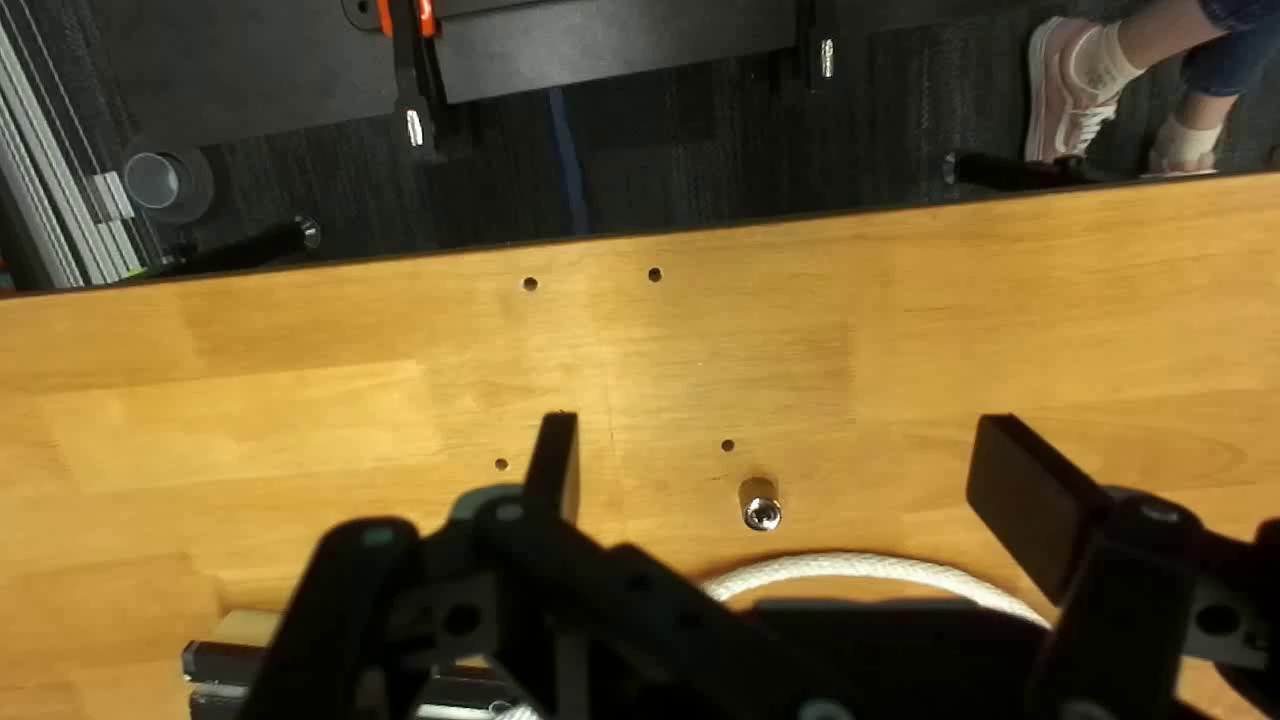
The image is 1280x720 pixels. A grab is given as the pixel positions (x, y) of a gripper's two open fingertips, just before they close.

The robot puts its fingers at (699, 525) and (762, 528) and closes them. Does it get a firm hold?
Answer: No

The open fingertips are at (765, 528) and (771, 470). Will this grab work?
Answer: Yes

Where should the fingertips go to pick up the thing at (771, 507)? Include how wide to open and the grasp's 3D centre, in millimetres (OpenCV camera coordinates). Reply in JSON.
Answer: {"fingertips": [[726, 507], [790, 491]], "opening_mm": 47, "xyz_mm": [81, 95, 518]}

